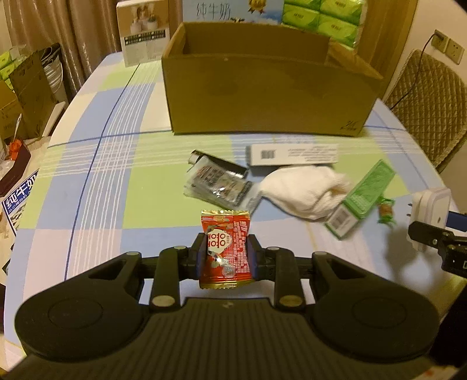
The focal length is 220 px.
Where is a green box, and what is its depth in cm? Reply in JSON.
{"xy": [362, 199], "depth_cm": 20.2}
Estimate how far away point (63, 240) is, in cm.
21.1
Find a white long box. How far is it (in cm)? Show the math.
Position in the image: (292, 153)
Edges: (292, 143), (292, 165)
Span in the image = 165 − 143 = 22 px
Actual span ≈ 2.8 cm
Distance = focal length × actual span / span in the image = 220 × 2.8 / 22 = 28.0 cm
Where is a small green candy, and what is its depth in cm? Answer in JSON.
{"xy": [385, 210], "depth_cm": 24.6}
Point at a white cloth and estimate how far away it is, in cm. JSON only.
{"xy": [303, 190], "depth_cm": 22.4}
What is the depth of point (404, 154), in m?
0.34
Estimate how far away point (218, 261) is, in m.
0.15
